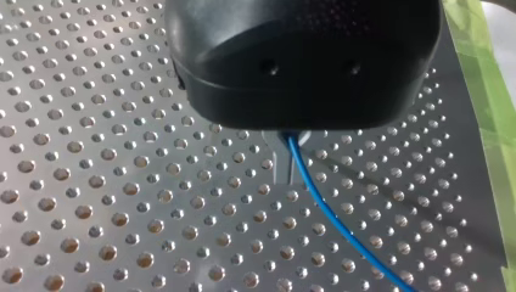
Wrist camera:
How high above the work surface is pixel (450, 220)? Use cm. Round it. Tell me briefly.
Its height is 0cm.
